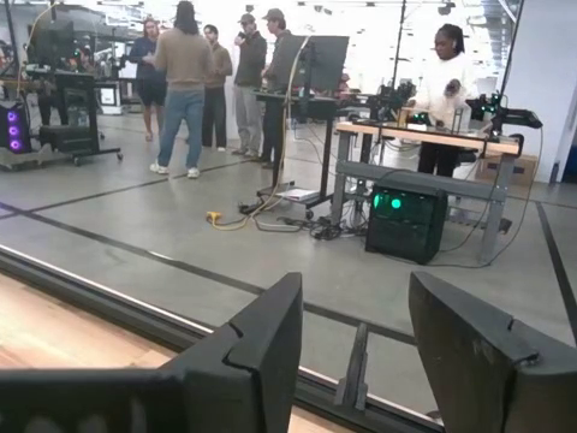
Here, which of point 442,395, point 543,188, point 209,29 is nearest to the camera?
point 442,395

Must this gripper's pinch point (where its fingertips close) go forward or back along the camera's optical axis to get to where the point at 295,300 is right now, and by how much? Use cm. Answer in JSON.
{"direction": "back", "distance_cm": 2.0}

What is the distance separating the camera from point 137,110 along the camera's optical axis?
5.448m

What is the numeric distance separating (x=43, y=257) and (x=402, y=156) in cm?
252.4

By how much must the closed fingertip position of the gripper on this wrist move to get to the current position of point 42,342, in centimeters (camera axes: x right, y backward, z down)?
(-24.4, -26.7, 9.7)

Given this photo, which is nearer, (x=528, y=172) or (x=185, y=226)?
(x=185, y=226)

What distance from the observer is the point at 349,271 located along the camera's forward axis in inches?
92.07

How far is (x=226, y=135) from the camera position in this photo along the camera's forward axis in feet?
16.797

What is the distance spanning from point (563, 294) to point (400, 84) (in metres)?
1.880

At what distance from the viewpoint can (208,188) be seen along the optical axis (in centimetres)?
382.8

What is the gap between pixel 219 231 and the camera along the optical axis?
2.854 meters

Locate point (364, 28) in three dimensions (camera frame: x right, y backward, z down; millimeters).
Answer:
(710, -3578, -1745)

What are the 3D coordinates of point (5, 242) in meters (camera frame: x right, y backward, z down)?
(-1.720, -2.502, 0.158)

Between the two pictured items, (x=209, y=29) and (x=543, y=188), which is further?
(x=543, y=188)

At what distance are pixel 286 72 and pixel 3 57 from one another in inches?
128.41

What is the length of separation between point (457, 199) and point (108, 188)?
3.009 metres

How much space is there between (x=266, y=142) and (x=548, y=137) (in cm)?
361.7

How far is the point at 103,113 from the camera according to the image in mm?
5388

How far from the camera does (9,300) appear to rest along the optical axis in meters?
0.437

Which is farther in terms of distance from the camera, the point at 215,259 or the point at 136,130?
the point at 136,130

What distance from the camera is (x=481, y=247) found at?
273.3 cm

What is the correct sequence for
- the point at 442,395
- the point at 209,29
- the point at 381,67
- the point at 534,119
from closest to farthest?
1. the point at 442,395
2. the point at 534,119
3. the point at 381,67
4. the point at 209,29

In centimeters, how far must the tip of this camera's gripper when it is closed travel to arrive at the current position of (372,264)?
242.2

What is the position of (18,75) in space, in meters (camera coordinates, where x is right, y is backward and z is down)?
(-2.682, -4.089, -1.409)

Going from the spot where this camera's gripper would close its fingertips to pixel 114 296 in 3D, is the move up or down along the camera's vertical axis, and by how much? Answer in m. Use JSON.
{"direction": "down", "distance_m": 0.066}

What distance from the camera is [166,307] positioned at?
191.5 cm

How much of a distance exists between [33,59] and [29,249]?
2.626m
